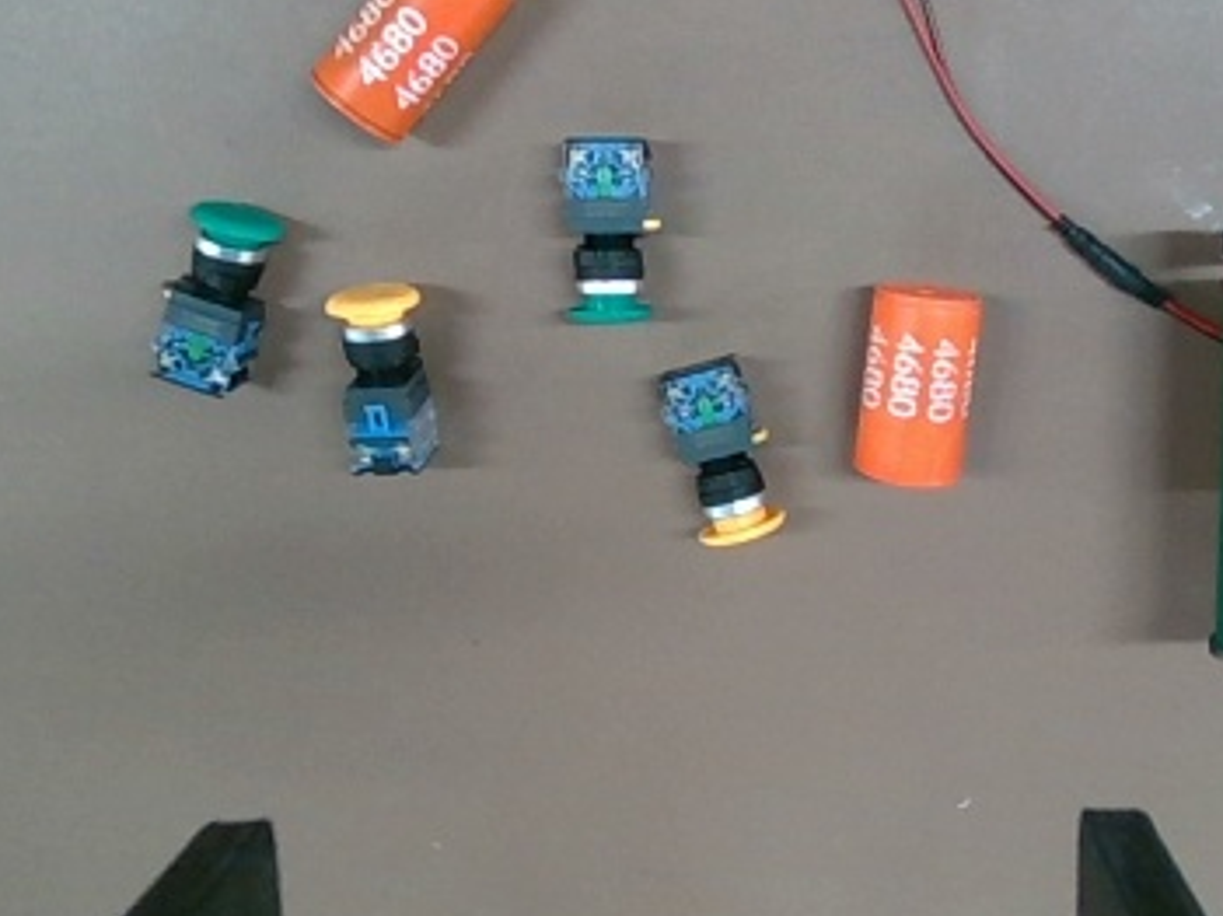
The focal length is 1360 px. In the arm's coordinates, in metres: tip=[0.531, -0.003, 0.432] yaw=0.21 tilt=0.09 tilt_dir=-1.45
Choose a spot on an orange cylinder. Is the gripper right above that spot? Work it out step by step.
Orange cylinder: pixel (438, 5)
Going straight down, the gripper lands at: (757, 292)
Gap right in the picture ≈ -0.123 m
Gap up in the picture ≈ 0.125 m
Picture right, in the arm's axes = (cos(yaw), sin(yaw)) = (cos(0.21), sin(0.21)) = (0.978, 0.208)
Picture up, in the arm's axes = (-sin(yaw), cos(yaw)) = (-0.208, 0.978)
Move = gap right × picture right + gap up × picture up = -0.123 × (0.978, 0.208) + 0.125 × (-0.208, 0.978) = (-0.146, 0.097) m
Goal = tip + move = (0.531, -0.003) + (-0.146, 0.097) = (0.385, 0.094) m
Length of the move = √((-0.146)² + 0.097²) = 0.175 m
Lined up (within 0.02 m)? 0.175 ≥ 0.02, so no
